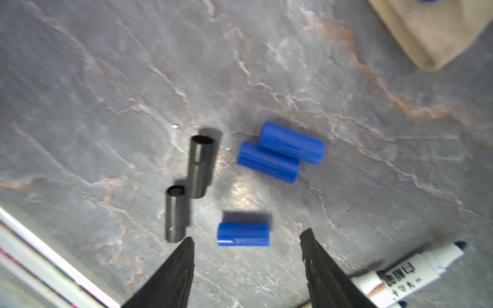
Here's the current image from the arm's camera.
claw tip to the lone blue cap @ column 243, row 234 distance	1.9 cm
